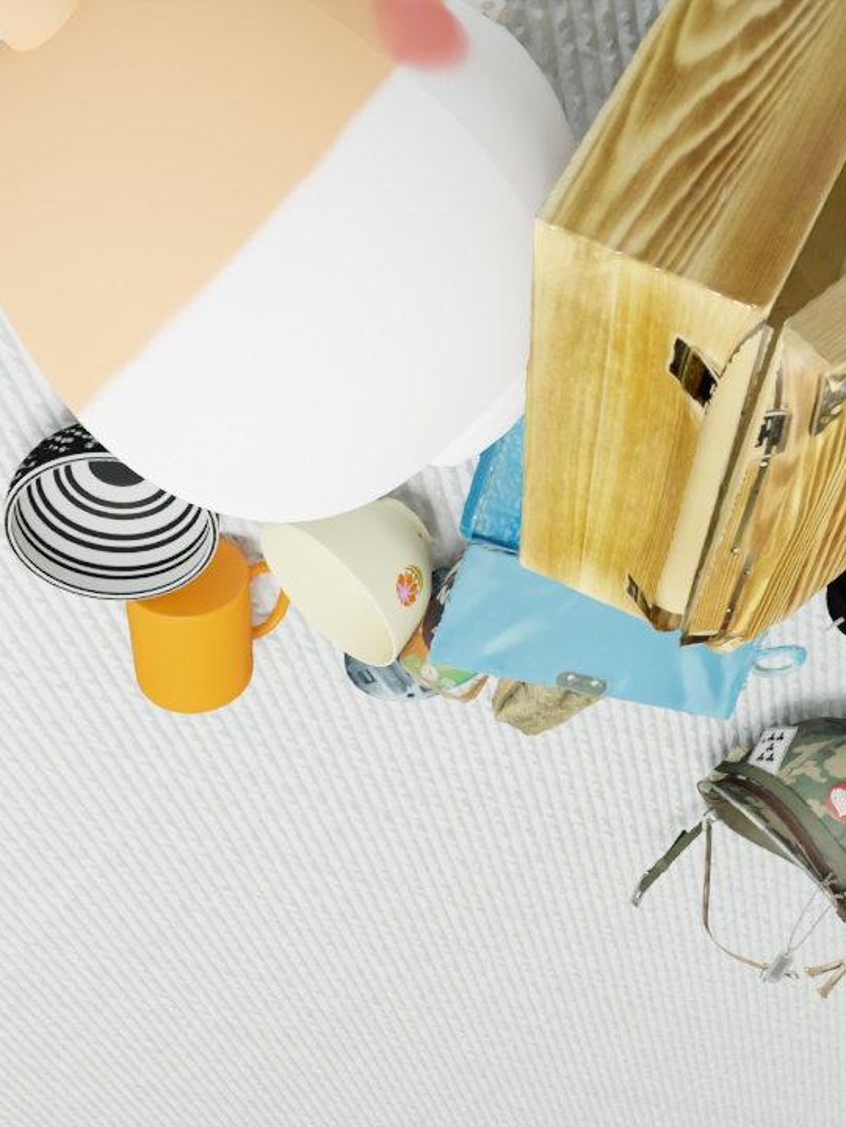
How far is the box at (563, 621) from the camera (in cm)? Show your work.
Edges: (451, 582), (758, 655)
Real span ≈ 20.5 cm
Apparent span = √((758 − 451)² + (655 − 582)²) = 316 px
Focal length ≈ 1440 px
Distance = focal length × real span / apparent span = 1440 × 20.5 / 316 = 93.4 cm
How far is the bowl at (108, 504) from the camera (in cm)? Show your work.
Edges: (20, 463), (195, 579)
Real span ≈ 12.6 cm
Apparent span = √((195 − 20)² + (579 − 463)²) = 210 px
Distance = focal length × real span / apparent span = 1440 × 12.6 / 210 = 86.4 cm
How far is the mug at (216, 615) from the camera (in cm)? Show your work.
Edges: (142, 691), (282, 592)
Real span ≈ 11.4 cm
Apparent span = √((282 − 142)² + (691 − 592)²) = 171 px
Distance = focal length × real span / apparent span = 1440 × 11.4 / 171 = 96.0 cm
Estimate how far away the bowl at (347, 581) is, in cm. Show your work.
Edges: (260, 545), (431, 545)
Real span ≈ 11.1 cm
Apparent span = 431 − 260 = 171 px
Distance = focal length × real span / apparent span = 1440 × 11.1 / 171 = 93.5 cm
